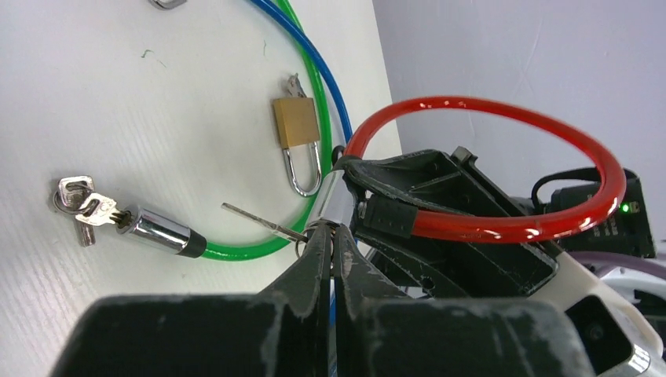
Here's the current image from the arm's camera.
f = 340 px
Point [51, 321] from point [350, 220], distance (cm)? Roughly is fine. Reply in plain English.

Roughly 17 centimetres in a straight line.

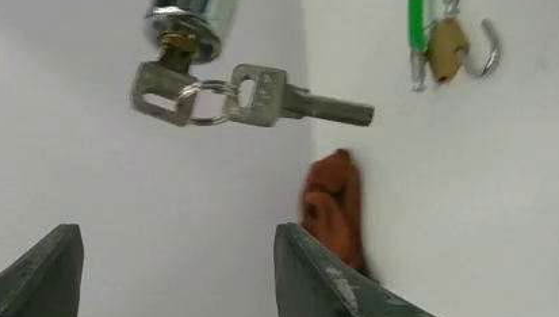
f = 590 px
Point [194, 96] from point [144, 298], distance (cm)? Roughly is fine. Reply in plain English.

Roughly 55 centimetres in a straight line.

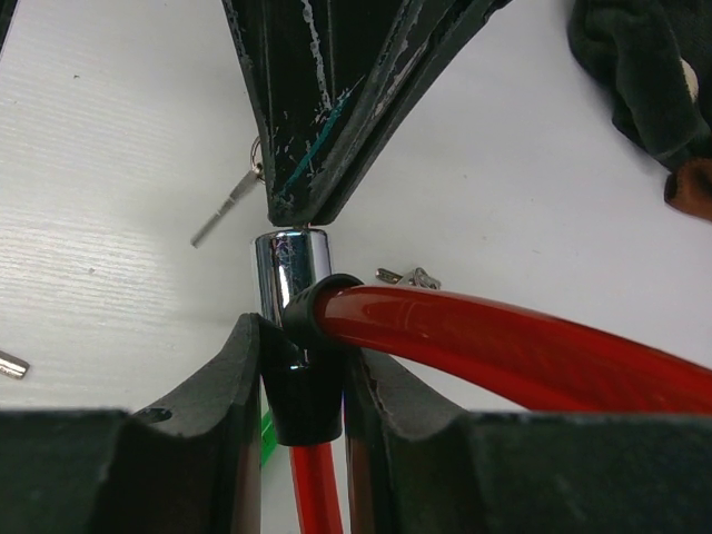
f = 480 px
Point [316, 129] from point [695, 146], distance (cm)? Roughly is fine. Reply in plain English.

Roughly 40 centimetres in a straight line.

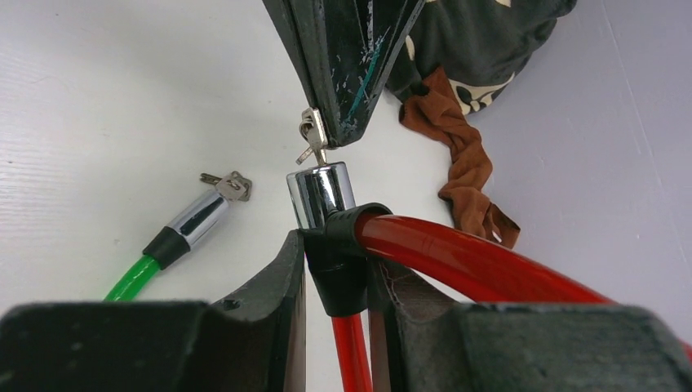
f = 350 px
Point [166, 234] from point [136, 84], distance (cm)? Roughly is fine. Reply in plain English.

Roughly 11 centimetres in a straight line.

